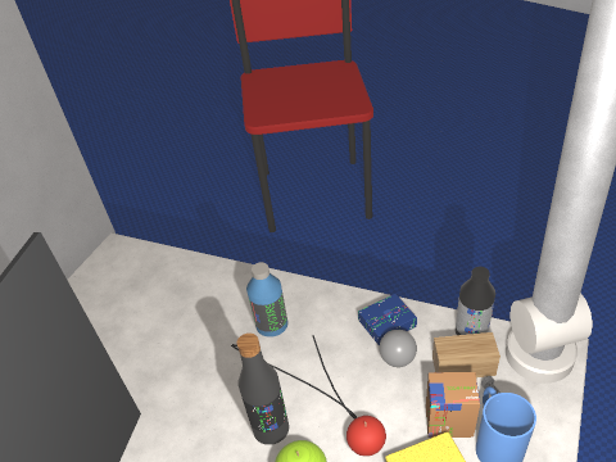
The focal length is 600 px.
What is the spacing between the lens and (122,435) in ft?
2.754

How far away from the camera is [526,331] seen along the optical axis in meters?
0.946

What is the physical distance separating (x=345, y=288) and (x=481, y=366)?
0.329 m

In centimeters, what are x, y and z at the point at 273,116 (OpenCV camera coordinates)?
(-10.9, -38.4, 208.8)

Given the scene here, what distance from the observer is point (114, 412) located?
817 millimetres

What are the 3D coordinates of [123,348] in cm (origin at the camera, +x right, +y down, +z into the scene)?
(-34.1, 22.1, 114.1)

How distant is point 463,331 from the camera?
105.4cm

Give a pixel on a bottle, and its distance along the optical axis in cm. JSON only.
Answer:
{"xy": [267, 302], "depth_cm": 106.4}

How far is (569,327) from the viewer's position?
91.9cm

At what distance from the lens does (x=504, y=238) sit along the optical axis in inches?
86.54

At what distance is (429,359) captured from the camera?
104.7 cm

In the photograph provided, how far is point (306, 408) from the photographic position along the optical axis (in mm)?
998

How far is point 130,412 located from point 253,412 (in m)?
0.174

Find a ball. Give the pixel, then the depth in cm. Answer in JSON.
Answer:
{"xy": [398, 348], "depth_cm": 100.1}
